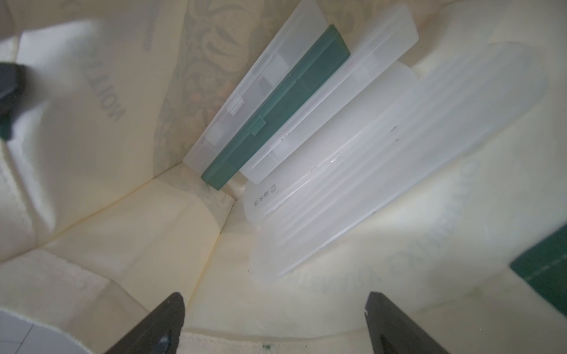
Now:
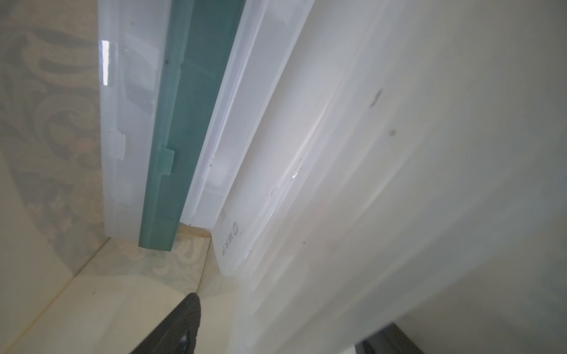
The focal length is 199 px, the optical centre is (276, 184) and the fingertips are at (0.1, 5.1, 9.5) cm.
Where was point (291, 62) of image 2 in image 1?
[352, 102]
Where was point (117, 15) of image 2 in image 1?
[281, 44]
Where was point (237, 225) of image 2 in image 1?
[276, 186]
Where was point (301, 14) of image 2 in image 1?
[366, 82]
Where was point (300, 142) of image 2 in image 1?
[342, 147]
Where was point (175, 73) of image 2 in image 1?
[291, 82]
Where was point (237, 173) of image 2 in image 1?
[291, 153]
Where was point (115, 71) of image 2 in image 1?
[261, 67]
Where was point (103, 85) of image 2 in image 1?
[250, 71]
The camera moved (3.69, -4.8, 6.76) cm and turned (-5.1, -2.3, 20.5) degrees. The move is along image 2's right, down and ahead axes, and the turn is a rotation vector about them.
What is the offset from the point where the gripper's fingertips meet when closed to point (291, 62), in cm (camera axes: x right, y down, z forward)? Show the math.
In image 1: (352, 102)
Lens distortion: small
With the camera's turn undone = (352, 102) rotated by (5.1, 2.3, -20.5) degrees = (326, 55)
Disparity in x = 326 - 291 = 35 px
Pixels from centre = 326 - 276 = 50 px
Depth = (focal length * move right - pixels from centre * move ahead) / disparity = (199 * 3.69 - 50 * 6.76) / 35 = (734.31 - 338) / 35 = 396.31 / 35 = 11.3 cm
Right of the camera ≈ 0.9 cm
Down from the camera ≈ -6.5 cm
Offset = (right, down, depth) - fingertips = (0.9, -6.5, 11.3) - (0.1, 5.1, 9.5) = (0.8, -11.6, 1.8) cm
Is that point where the fingertips would close? no
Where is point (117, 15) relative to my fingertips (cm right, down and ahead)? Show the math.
In image 1: (281, 44)
Lens distortion: small
With the camera's turn undone = (281, 44) rotated by (5.1, 2.3, -20.5) degrees = (234, 23)
Disparity in x = 234 - 117 = 117 px
Pixels from centre = 234 - 276 = -42 px
Depth = (focal length * move right - pixels from centre * move ahead) / disparity = (199 * 3.69 - (-42) * 6.76) / 117 = (734.31 - (-283.92)) / 117 = 1018.23 / 117 = 8.7 cm
Right of the camera ≈ -7.0 cm
Down from the camera ≈ -7.0 cm
Offset = (right, down, depth) - fingertips = (-7.0, -7.0, 8.7) - (0.1, 5.1, 9.5) = (-7.1, -12.1, -0.8) cm
Is that point where the fingertips would close? no
